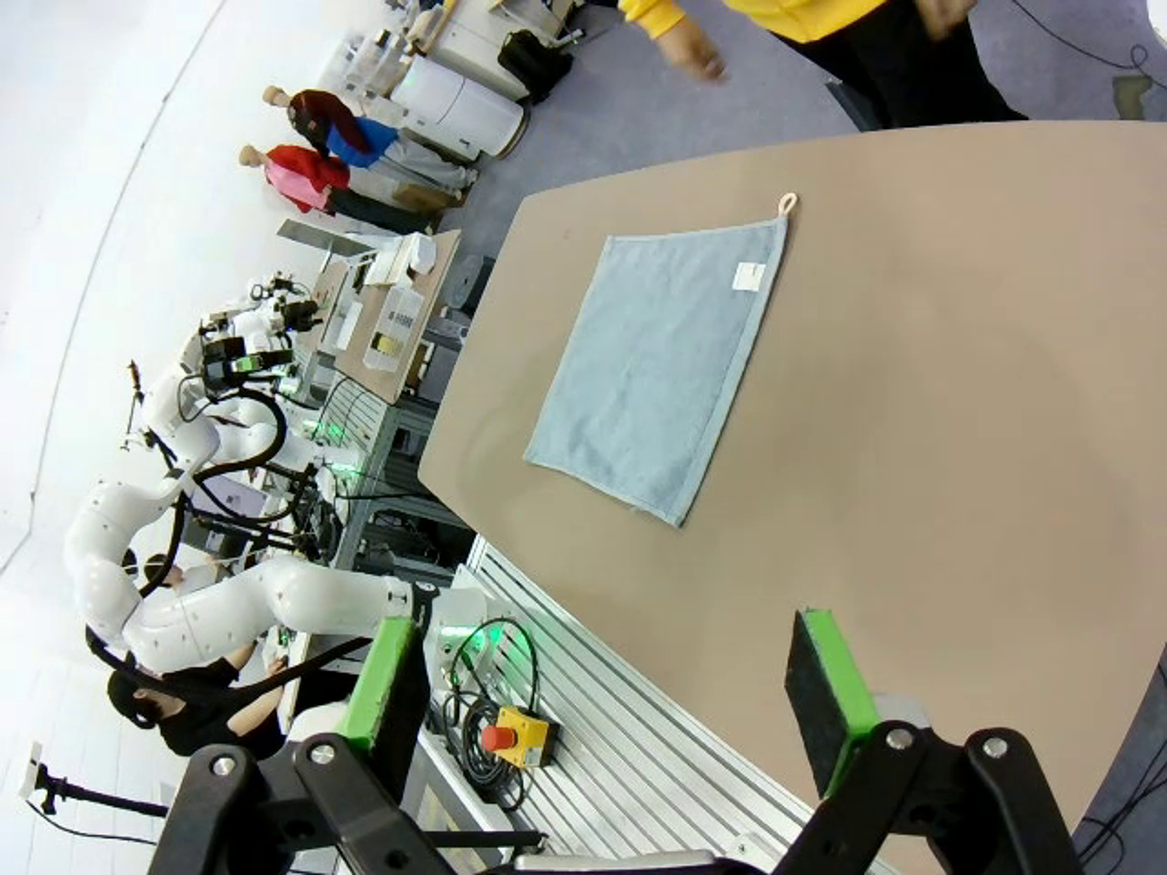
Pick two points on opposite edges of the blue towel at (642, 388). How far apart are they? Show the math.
Actual size ≈ 33.4 cm
Endpoints: (604, 490), (703, 232)
Apparent size = √((703 - 604)² + (490 - 232)²) = 276 px
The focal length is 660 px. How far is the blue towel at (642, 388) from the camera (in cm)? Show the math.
Distance = focal length · actual size / apparent size = 660 · 33.4 / 276 = 79.9 cm
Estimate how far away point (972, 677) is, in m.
0.382
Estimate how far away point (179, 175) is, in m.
4.096
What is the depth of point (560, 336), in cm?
96.7
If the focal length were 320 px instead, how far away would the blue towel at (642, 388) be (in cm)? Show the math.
Distance = focal length · actual size / apparent size = 320 · 33.4 / 276 = 38.7 cm
